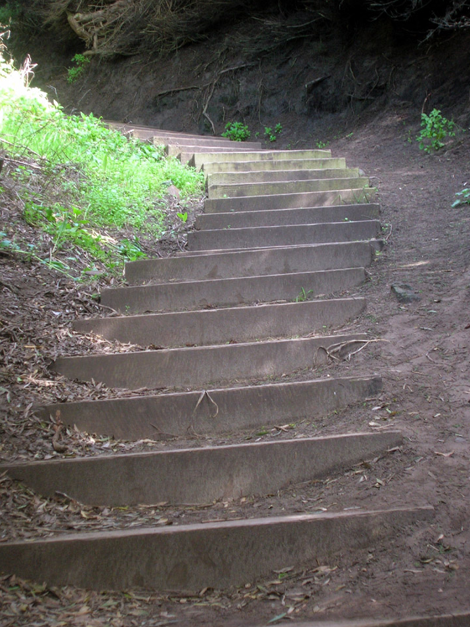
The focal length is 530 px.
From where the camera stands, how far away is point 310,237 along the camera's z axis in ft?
15.7

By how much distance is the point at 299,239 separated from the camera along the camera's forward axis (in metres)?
4.78

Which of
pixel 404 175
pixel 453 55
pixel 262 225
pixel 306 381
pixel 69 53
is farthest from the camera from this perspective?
pixel 69 53

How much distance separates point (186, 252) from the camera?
4.75 m

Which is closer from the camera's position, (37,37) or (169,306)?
(169,306)

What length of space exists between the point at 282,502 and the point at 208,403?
71cm

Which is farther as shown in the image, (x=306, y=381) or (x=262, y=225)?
(x=262, y=225)

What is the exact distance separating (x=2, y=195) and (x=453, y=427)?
3.88m

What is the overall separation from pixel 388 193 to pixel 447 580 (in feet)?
14.6

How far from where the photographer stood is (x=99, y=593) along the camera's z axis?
2.01m

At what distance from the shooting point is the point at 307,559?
2056mm

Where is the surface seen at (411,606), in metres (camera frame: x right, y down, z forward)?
(0.57, 0.94, 1.72)

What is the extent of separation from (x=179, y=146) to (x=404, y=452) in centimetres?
579

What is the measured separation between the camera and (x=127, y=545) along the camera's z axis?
2.04m

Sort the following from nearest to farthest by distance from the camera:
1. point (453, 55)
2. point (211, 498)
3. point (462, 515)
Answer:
point (462, 515), point (211, 498), point (453, 55)

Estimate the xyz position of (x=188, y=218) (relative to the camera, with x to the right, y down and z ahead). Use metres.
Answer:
(-0.48, -0.98, 5.48)

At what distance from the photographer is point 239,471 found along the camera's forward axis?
2445mm

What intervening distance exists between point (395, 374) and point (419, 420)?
382 millimetres

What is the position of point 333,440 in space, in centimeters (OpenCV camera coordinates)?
(45, 58, 245)

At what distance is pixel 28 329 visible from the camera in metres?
3.30

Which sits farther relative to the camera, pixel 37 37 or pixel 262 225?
pixel 37 37

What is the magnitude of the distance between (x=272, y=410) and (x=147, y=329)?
1148 millimetres

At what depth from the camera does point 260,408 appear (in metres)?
2.84
